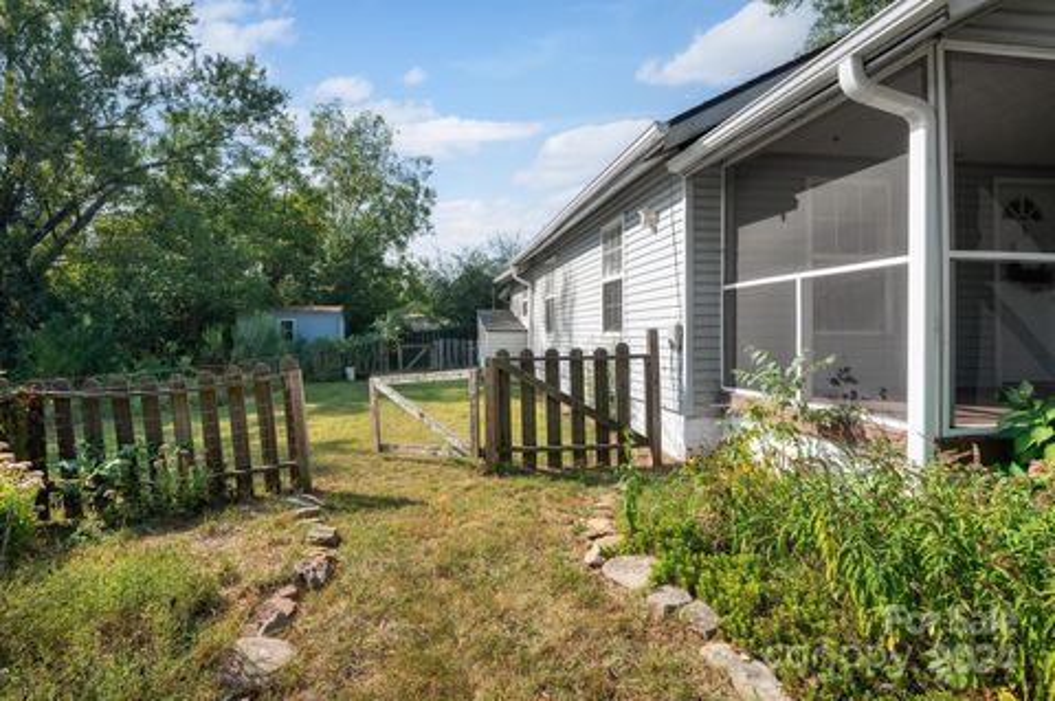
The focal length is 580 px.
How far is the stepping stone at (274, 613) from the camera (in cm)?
281.6
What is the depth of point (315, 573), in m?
3.22
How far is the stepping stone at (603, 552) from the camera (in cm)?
345.4
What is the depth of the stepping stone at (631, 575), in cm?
319.5
